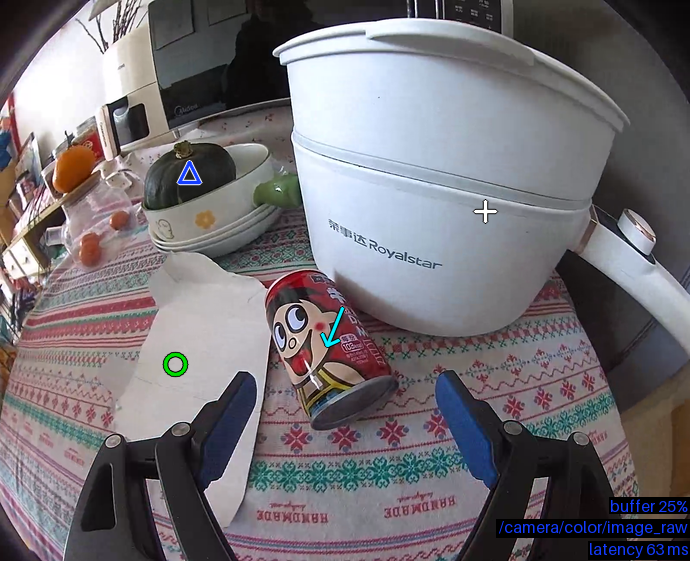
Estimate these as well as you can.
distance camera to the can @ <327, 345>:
123 mm
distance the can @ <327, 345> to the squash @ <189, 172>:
200 mm
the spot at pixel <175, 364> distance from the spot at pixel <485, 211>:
217 mm
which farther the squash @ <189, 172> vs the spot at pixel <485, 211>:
the squash @ <189, 172>
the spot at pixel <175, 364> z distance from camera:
167 mm
